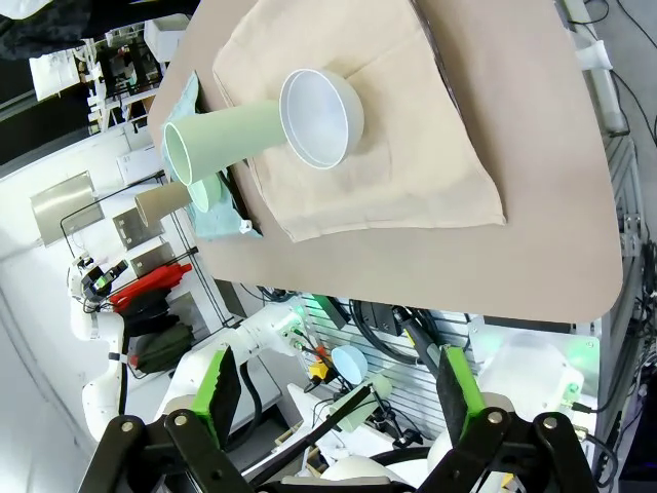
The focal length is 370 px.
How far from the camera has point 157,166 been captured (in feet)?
12.343

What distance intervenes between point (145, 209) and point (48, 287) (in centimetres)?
338.2

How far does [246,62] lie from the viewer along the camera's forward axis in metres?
0.502

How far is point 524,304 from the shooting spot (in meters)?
0.353

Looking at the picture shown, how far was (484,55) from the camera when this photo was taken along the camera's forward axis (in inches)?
10.57

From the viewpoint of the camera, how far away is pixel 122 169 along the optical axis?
3523 millimetres

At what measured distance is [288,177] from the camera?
0.560 meters

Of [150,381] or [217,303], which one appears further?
[217,303]

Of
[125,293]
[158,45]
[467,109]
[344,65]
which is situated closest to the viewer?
[467,109]

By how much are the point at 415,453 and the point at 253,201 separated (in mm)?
536

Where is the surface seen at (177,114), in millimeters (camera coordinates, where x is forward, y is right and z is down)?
(834, -379, -347)

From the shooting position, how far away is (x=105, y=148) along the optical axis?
11.024 feet

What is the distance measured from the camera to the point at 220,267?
1.096 metres

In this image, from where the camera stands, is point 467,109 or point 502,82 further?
point 467,109

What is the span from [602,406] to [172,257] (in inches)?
165.19

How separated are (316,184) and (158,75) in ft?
9.072

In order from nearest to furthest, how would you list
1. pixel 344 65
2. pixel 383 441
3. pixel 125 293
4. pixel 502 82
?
pixel 502 82 → pixel 344 65 → pixel 383 441 → pixel 125 293

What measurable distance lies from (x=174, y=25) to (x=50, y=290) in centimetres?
286.7

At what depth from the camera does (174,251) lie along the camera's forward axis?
4010mm

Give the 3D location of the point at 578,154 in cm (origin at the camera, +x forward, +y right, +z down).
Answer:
(24.7, 19.9, -8.0)

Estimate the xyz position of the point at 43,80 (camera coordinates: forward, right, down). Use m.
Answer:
(2.050, -2.213, -1.341)

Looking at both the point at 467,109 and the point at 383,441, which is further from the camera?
the point at 383,441

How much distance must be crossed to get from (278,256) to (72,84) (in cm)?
274.8
